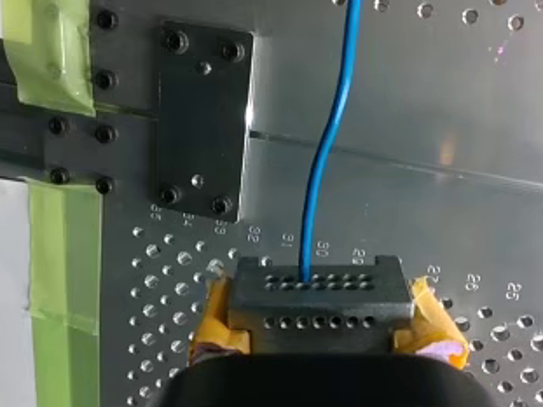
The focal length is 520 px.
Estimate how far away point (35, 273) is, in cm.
33.8
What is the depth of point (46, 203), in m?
0.32
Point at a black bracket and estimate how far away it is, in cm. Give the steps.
Pixel: (205, 55)
Edges: (194, 213), (207, 27)
Apparent size = sqrt((207 - 194)^2 + (213 - 27)^2) = 186 px
Physical size ≈ 9.7 cm
Distance from the camera = focal length * physical size / apparent size = 520 * 9.7 / 186 = 27.1 cm
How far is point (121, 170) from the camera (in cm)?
30.1
